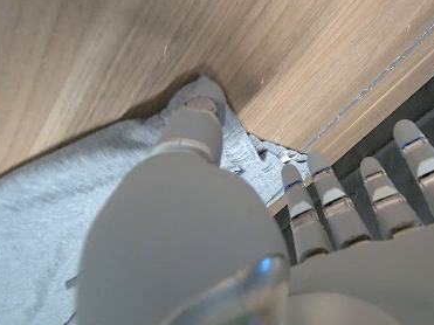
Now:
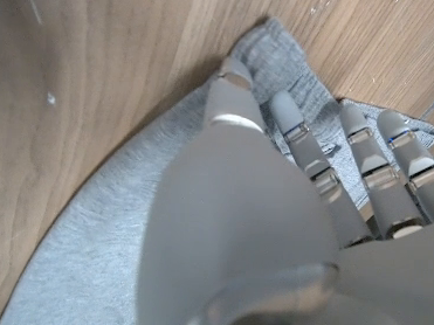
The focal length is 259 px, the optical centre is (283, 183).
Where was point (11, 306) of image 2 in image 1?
out of view
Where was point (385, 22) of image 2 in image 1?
[253, 96]
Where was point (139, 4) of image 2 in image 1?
[3, 97]
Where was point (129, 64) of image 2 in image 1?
out of view
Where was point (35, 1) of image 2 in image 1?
out of view
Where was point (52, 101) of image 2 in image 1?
out of view
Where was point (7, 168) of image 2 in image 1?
out of view
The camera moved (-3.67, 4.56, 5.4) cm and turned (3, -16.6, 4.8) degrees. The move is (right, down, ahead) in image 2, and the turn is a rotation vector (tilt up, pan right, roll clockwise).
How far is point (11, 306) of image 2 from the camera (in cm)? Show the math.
Same point in image 1: out of view, so can't triangulate
Depth by eye ≈ 18.2 cm
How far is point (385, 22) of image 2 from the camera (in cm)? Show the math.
Same point in image 1: (253, 96)
Lens distortion: small, but non-square pixels can throw off triangulation
Depth by eye ≈ 18.9 cm
